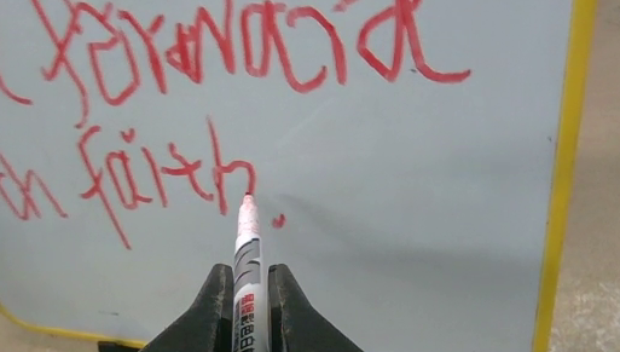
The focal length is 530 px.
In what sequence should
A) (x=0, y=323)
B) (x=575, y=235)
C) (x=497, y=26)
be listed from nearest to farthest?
(x=497, y=26)
(x=575, y=235)
(x=0, y=323)

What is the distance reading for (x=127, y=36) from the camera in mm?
204

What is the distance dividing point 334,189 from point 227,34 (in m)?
0.074

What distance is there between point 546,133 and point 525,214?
3.3cm

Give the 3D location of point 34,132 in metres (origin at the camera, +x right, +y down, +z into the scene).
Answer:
(-0.134, -0.022, 0.245)

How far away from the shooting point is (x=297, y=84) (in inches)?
7.75

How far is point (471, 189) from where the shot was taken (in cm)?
20.1

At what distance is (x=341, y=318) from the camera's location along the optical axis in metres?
0.260

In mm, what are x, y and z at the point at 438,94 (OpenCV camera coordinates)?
(43, -27, 185)

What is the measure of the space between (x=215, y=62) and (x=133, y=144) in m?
0.062

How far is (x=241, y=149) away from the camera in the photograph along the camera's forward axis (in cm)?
21.9

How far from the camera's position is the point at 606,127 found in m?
0.354

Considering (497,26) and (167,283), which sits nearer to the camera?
(497,26)

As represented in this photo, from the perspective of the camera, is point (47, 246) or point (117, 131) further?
point (47, 246)

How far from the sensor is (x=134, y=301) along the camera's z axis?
0.301 meters

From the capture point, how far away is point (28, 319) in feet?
1.145

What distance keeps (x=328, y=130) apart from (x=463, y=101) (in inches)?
1.94

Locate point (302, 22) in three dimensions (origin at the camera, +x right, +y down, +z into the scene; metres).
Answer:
(-0.003, -0.052, 0.184)

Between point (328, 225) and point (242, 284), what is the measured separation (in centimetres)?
11.2

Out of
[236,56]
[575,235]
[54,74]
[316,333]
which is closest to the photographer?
[316,333]

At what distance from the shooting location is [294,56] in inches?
7.53

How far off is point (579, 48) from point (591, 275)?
186mm

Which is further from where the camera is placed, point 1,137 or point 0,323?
point 0,323
